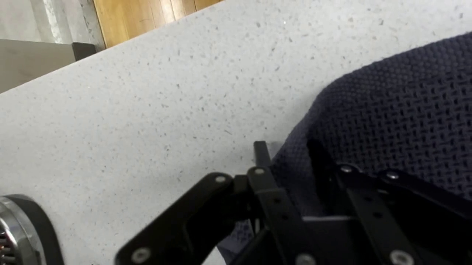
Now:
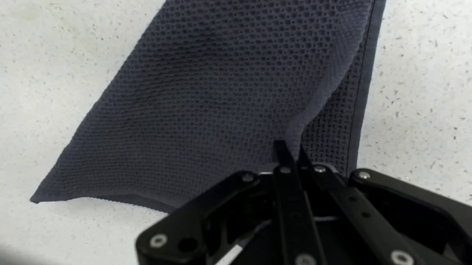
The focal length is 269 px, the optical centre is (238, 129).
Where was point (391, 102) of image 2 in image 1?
out of view
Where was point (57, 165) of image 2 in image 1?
out of view
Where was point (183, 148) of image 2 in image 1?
out of view
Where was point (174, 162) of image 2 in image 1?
out of view
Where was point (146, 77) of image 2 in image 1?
out of view
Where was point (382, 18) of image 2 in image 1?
out of view
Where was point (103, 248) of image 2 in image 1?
out of view
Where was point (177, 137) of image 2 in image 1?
out of view
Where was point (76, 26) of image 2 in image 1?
out of view
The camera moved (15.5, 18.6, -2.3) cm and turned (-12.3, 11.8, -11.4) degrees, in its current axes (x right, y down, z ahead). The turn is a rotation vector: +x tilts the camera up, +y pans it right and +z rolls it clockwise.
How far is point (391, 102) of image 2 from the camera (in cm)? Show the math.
Match in image 1: out of view, so can't triangulate
Depth ≈ 18.9 cm
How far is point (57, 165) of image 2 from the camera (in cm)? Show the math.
Match in image 1: out of view, so can't triangulate
Depth ≈ 27.7 cm
